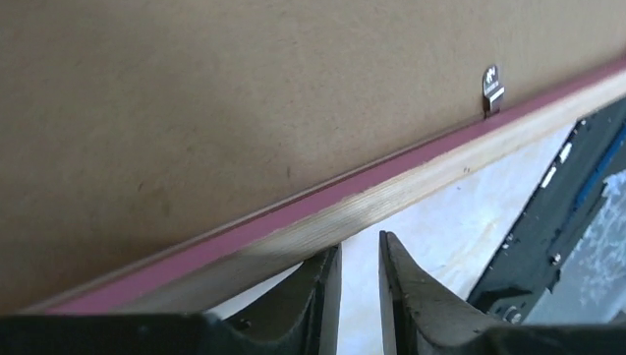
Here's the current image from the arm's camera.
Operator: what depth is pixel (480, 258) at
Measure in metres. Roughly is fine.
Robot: 0.24
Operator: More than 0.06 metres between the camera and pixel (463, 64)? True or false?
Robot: True.
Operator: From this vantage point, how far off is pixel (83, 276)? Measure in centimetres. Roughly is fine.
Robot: 11
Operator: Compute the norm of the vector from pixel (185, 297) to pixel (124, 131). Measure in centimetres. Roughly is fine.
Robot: 5
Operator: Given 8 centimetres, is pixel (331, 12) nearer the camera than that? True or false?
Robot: False.
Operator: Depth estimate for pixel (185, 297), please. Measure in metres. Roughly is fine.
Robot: 0.12
